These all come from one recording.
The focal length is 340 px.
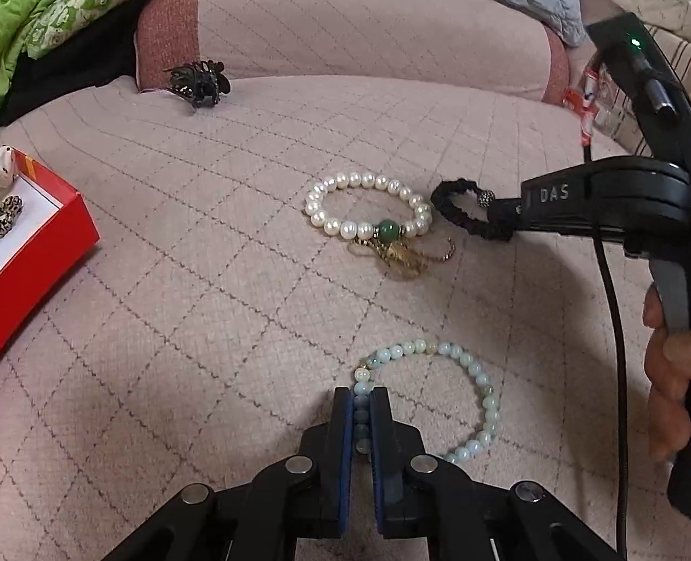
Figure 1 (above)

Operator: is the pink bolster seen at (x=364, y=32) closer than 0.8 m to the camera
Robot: yes
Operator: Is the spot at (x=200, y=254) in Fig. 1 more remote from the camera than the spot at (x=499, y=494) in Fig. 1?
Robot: yes
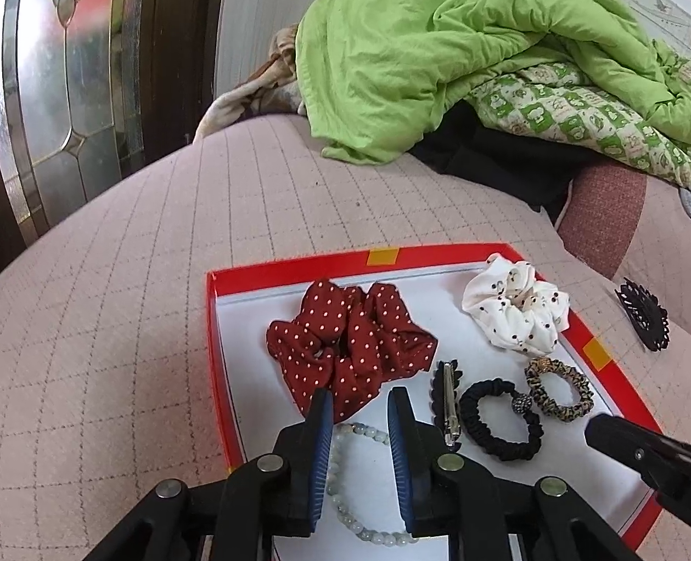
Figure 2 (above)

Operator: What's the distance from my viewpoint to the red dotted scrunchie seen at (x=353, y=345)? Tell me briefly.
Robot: About 0.163 m from the camera.
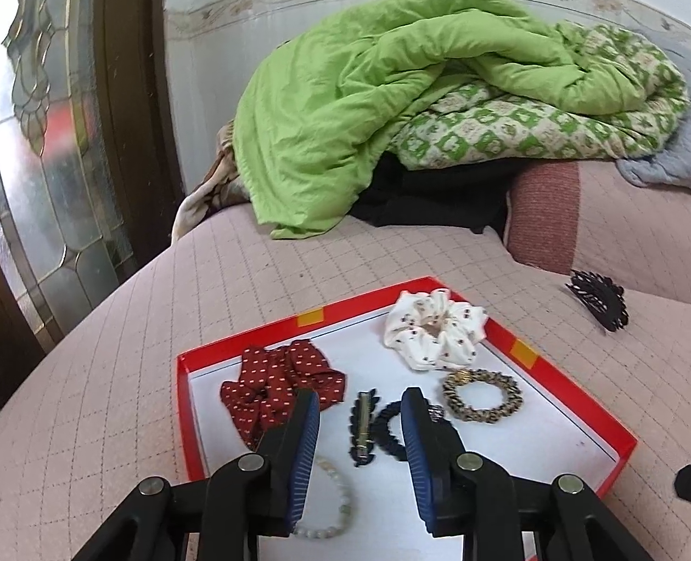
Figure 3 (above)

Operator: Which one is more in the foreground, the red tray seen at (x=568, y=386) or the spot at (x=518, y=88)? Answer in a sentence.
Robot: It's the red tray seen at (x=568, y=386).
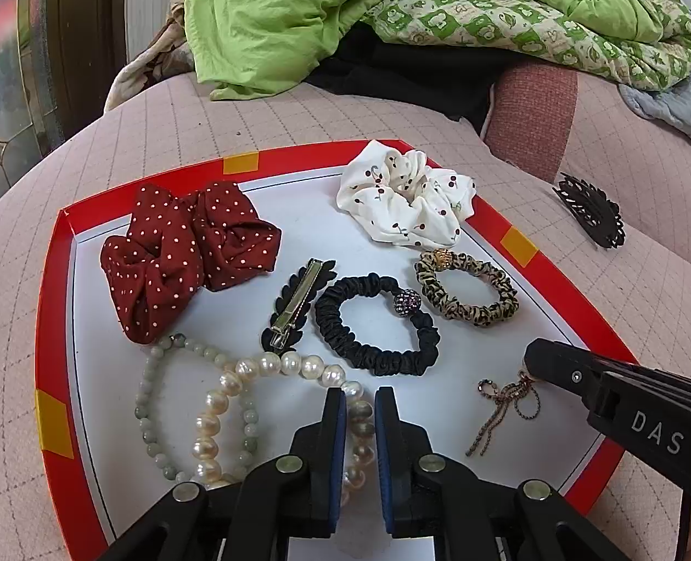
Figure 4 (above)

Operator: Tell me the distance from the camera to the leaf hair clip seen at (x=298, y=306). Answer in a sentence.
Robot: It's roughly 0.153 m from the lens.
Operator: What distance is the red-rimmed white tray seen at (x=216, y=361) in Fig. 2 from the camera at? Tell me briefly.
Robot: Somewhere near 0.162 m.
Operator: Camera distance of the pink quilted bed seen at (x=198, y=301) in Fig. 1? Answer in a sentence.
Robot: It's 0.142 m away.
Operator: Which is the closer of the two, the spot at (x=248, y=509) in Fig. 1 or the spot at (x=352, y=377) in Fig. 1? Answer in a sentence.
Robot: It looks like the spot at (x=248, y=509) in Fig. 1 is nearer.
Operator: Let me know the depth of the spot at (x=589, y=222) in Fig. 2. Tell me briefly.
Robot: Estimated at 0.404 m.
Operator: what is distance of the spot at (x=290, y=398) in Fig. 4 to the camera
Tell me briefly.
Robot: Depth: 0.128 m.
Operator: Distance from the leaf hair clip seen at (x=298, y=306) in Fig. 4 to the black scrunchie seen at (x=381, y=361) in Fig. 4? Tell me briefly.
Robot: About 0.045 m.
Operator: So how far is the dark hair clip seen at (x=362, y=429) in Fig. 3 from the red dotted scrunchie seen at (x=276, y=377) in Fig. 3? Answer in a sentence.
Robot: It's about 0.068 m.
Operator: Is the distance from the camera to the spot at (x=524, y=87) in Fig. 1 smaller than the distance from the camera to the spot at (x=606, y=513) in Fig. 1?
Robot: no
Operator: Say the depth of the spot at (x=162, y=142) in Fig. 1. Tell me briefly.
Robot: Approximately 0.235 m.
